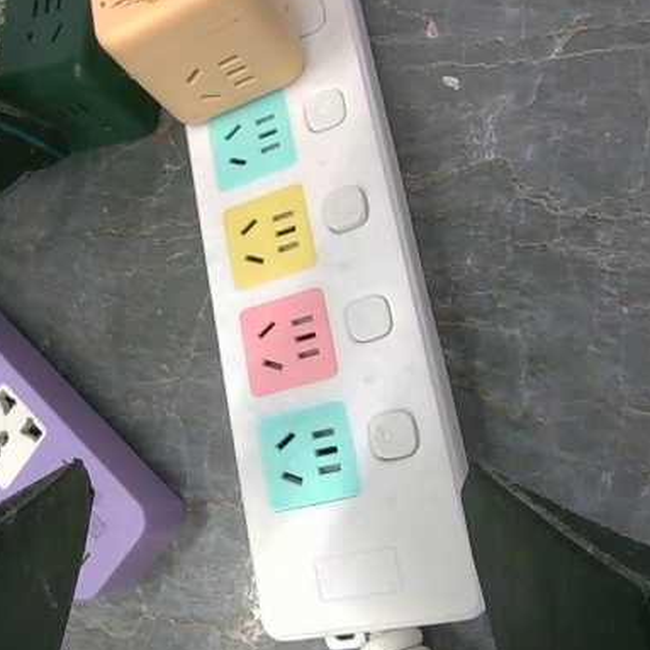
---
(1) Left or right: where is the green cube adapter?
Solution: left
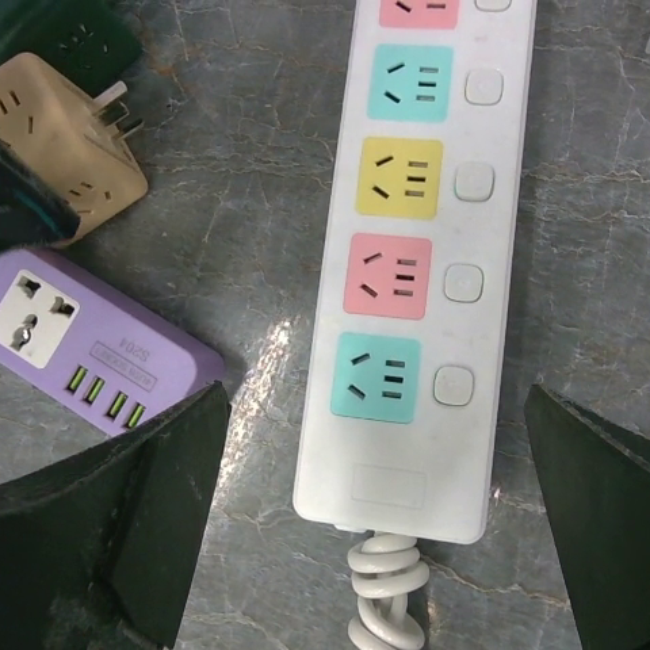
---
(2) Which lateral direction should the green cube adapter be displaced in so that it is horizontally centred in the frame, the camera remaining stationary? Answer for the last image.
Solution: right
